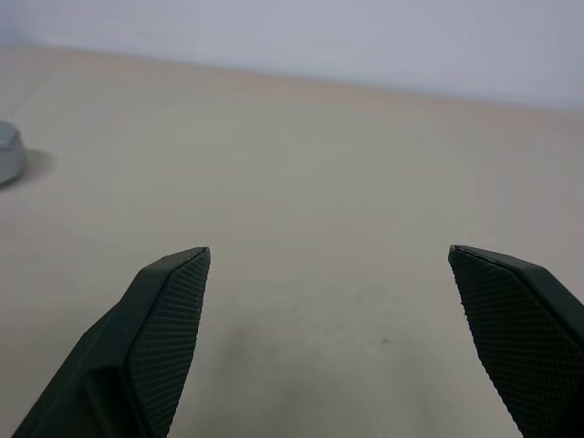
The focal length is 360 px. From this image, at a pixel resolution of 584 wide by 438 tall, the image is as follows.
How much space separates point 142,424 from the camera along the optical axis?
0.204 feet

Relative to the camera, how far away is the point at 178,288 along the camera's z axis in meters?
0.079

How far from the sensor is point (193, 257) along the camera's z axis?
0.300 feet

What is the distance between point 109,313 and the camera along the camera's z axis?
6.6cm

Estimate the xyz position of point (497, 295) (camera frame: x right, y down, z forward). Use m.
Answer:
(0.047, 0.017, 0.080)

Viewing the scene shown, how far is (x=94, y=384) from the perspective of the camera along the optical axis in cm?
5.6

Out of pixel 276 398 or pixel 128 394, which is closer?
pixel 128 394

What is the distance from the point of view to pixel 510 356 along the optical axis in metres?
0.076

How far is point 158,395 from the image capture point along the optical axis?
0.067 m

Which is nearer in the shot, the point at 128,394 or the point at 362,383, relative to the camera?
the point at 128,394

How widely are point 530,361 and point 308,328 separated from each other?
0.389ft

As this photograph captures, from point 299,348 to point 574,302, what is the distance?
0.120 metres

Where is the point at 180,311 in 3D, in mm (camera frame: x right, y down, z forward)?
(-24, 20, 79)

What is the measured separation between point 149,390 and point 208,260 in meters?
0.043

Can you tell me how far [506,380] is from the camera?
0.252 ft

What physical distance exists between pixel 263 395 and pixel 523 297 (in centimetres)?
10.4

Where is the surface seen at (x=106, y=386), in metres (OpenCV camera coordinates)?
(-0.029, 0.027, 0.057)

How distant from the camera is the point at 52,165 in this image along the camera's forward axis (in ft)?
0.915

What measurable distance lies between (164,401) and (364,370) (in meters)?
0.109

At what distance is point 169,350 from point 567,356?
0.240 feet
